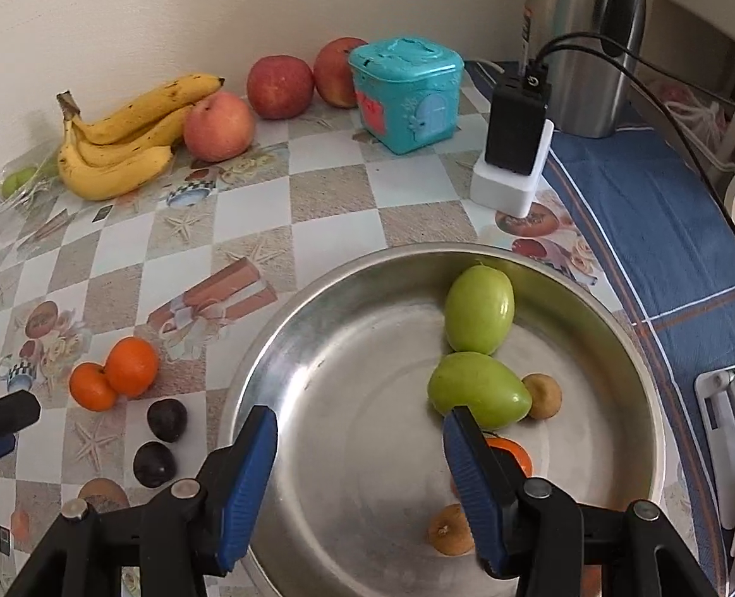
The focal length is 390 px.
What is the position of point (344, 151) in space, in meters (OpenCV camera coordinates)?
(-0.020, -0.133, 0.333)

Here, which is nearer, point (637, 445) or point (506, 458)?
point (506, 458)

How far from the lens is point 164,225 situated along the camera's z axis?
306mm

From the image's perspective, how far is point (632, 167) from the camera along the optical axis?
0.303m

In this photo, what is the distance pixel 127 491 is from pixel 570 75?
1.658 ft

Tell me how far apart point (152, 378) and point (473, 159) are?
0.999 feet

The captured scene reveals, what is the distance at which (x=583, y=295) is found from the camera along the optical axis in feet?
0.652

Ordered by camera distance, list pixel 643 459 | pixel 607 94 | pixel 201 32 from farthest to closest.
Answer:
pixel 201 32 → pixel 607 94 → pixel 643 459

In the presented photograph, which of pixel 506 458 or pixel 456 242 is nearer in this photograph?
pixel 506 458

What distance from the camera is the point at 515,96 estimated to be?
21.1cm

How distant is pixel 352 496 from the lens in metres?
0.185

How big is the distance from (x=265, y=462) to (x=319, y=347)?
4.86 inches

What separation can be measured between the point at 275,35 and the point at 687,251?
1.571ft

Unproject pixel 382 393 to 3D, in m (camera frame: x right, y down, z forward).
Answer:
(0.009, 0.054, 0.214)

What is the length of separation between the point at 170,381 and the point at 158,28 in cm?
40.3

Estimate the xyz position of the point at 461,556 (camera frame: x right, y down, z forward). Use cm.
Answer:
(4.9, 13.0, 16.2)

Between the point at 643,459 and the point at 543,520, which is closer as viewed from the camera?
the point at 543,520

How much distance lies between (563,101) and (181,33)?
1.406ft

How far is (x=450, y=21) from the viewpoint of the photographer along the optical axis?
383 millimetres

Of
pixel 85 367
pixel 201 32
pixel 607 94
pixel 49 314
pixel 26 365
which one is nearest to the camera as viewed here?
pixel 85 367

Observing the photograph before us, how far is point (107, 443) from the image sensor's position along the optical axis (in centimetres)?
20.8

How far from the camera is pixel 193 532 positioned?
63mm

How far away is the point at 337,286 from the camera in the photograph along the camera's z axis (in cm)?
22.0
